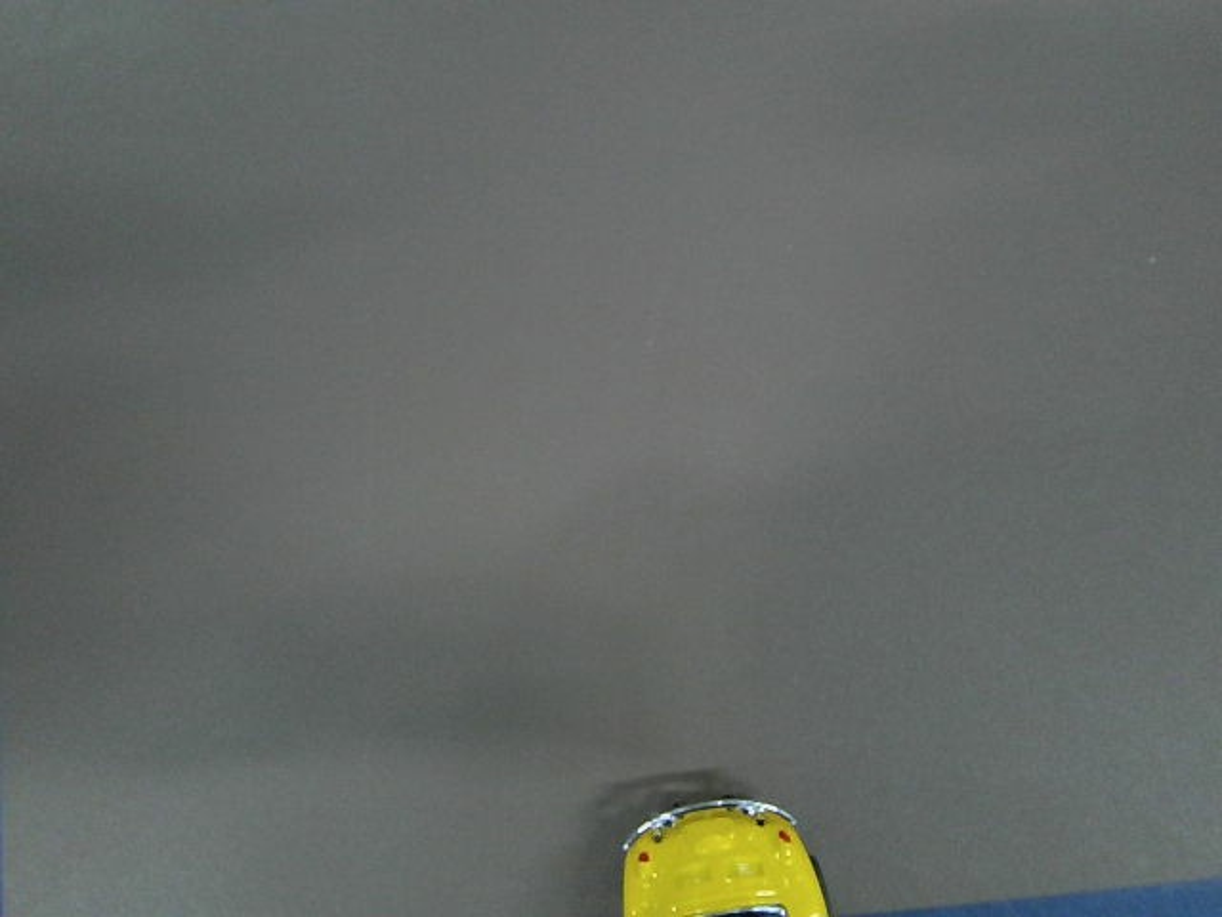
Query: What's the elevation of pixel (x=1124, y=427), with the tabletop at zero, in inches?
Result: 0.0 inches
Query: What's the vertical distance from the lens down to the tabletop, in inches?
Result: 9.2 inches
